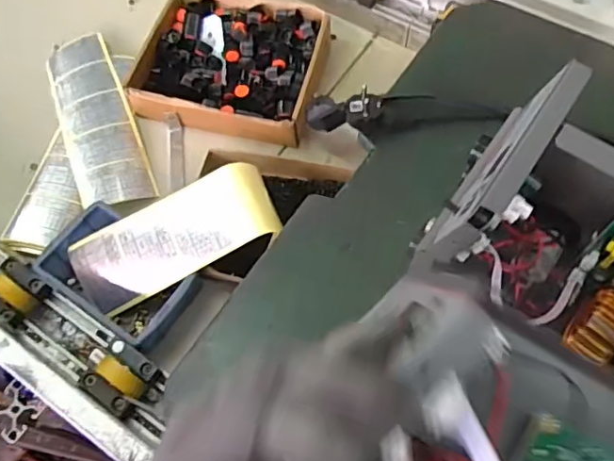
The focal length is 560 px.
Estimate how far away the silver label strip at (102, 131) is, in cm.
69.9
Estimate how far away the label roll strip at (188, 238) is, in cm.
55.6
